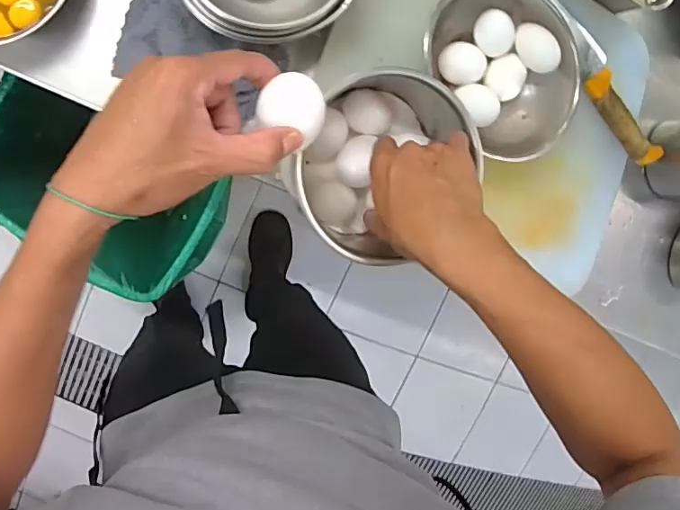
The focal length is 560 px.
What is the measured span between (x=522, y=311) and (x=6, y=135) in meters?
0.790

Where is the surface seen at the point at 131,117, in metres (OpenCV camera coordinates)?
(-0.107, -0.070, 0.263)

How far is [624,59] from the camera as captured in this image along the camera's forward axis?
58.1 centimetres

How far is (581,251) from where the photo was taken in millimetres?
632

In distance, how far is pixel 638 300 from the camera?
699mm

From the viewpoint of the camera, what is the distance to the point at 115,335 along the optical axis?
1479 mm

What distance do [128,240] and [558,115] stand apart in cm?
69.2

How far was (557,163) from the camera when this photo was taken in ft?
1.931

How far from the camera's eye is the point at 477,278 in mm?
375

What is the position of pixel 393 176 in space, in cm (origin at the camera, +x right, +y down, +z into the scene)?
(4.0, -5.8, 41.1)

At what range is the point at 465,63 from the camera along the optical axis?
511mm

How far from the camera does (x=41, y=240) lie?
10.13 inches

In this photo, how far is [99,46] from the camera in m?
0.494

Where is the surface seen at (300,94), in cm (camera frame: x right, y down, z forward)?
(-2.2, -9.4, 31.4)
